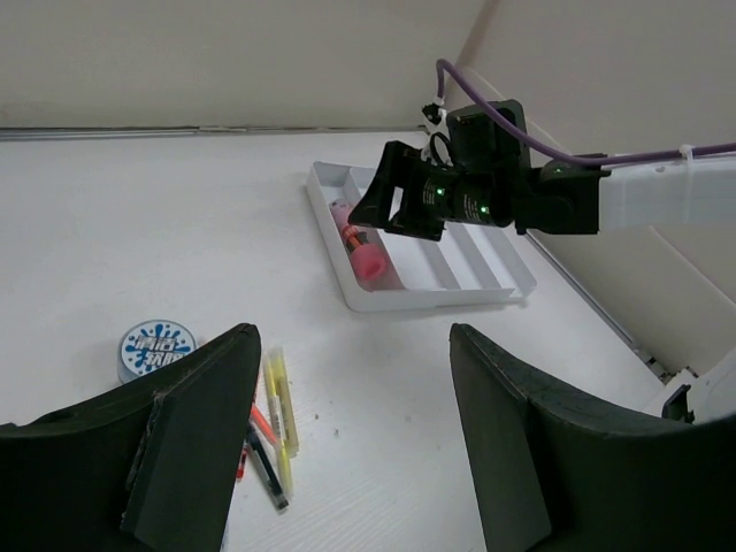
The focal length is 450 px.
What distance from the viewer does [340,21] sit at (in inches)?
29.19

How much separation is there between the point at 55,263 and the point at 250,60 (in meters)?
0.42

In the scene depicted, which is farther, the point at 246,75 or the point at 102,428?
the point at 246,75

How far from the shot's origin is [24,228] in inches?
19.39

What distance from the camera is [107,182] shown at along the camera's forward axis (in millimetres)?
580

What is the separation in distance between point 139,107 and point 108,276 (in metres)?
0.31

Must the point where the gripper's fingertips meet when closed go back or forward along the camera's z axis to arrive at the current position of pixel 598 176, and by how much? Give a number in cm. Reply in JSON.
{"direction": "forward", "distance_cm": 23.3}

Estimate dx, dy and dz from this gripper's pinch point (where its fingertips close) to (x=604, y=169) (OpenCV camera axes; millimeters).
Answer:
(212, -116, 245)

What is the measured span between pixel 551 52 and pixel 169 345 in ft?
2.72

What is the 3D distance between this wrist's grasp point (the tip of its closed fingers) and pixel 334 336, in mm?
408

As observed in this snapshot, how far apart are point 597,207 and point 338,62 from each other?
22.93 inches

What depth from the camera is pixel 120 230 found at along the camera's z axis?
538 millimetres

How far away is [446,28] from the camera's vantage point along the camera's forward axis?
880 mm

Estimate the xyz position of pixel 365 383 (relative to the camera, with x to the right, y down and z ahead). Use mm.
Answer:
(-7, 118, 525)

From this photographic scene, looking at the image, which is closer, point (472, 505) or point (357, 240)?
point (472, 505)

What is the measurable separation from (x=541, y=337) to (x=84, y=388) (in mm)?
599

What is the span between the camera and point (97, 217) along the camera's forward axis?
0.54 meters

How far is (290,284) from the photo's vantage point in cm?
58.1

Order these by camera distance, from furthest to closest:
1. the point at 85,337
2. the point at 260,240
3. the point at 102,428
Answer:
1. the point at 260,240
2. the point at 85,337
3. the point at 102,428

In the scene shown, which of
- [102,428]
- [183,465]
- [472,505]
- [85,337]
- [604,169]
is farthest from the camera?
[472,505]

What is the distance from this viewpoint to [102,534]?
0.221 feet

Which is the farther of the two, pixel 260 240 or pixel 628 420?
pixel 260 240

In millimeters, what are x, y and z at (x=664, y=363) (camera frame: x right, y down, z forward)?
(521, 145, 793)

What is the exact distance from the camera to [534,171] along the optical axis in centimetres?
42.6

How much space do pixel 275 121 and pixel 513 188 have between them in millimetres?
547

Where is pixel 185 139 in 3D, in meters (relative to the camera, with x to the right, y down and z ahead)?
(-0.288, -0.222, 0.694)

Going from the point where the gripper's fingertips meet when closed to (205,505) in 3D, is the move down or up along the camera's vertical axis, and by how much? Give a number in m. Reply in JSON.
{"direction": "down", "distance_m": 0.034}
